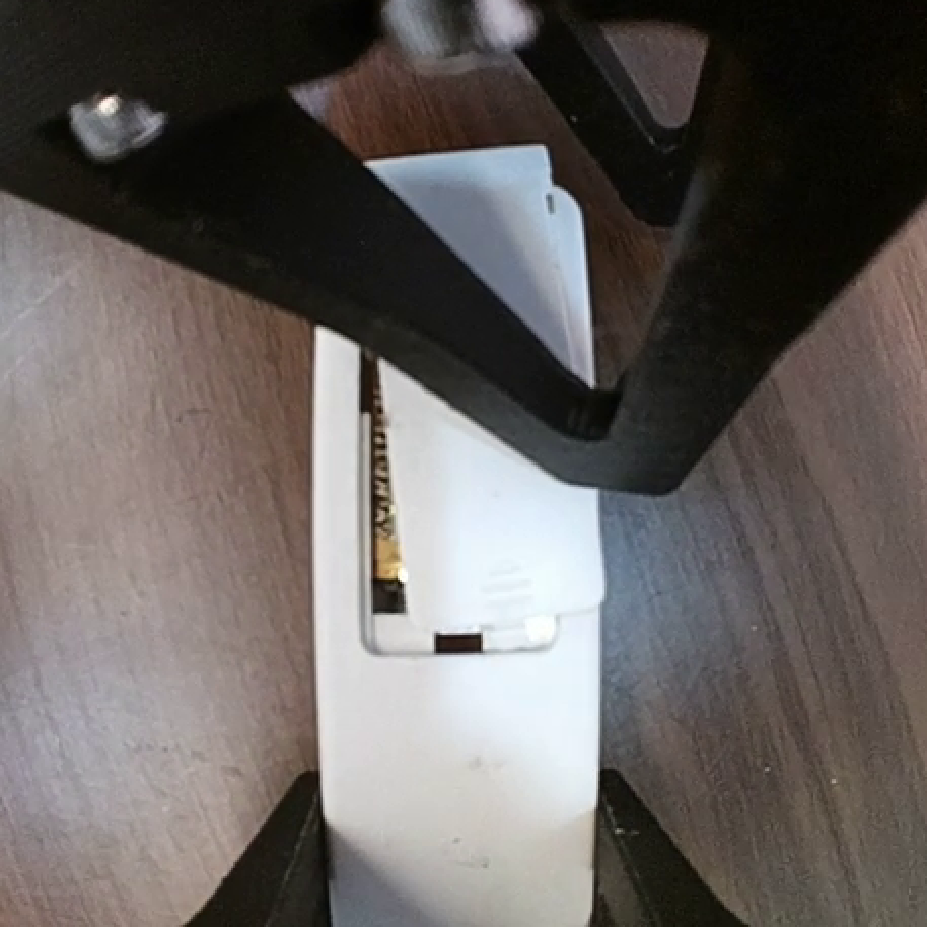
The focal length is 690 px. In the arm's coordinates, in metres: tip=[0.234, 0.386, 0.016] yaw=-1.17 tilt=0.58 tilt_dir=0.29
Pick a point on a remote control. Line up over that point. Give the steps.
Remote control: pixel (459, 806)
Going straight down, the gripper lands at: (459, 804)
Offset right in the picture ≈ -0.002 m
Offset up in the picture ≈ 0.006 m
Picture right, in the arm's axes = (cos(yaw), sin(yaw)) = (cos(-1.17), sin(-1.17)) = (0.390, -0.921)
Picture up, in the arm's axes = (-sin(yaw), cos(yaw)) = (0.921, 0.390)
Move = offset right · picture right + offset up · picture up = -0.002 · (0.390, -0.921) + 0.006 · (0.921, 0.390) = (0.005, 0.004) m
Goal = tip + move = (0.234, 0.386) + (0.005, 0.004) = (0.239, 0.390) m
Length of the move = √(0.005² + 0.004²) = 0.006 m
Lined up before moving (within 0.02 m)? 0.006 < 0.02, so yes
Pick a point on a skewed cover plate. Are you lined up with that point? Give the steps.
Skewed cover plate: pixel (500, 532)
Going straight down, the gripper lands at: (459, 804)
Offset right in the picture ≈ 0.003 m
Offset up in the picture ≈ 0.040 m
Picture right, in the arm's axes = (cos(yaw), sin(yaw)) = (cos(-1.17), sin(-1.17)) = (0.390, -0.921)
Picture up, in the arm's axes = (-sin(yaw), cos(yaw)) = (0.921, 0.390)
Move = offset right · picture right + offset up · picture up = 0.003 · (0.390, -0.921) + 0.040 · (0.921, 0.390) = (0.038, 0.013) m
Goal = tip + move = (0.234, 0.386) + (0.038, 0.013) = (0.272, 0.399) m
Length of the move = √(0.038² + 0.013²) = 0.040 m
Lined up (within 0.02 m)? 0.040 ≥ 0.02, so no
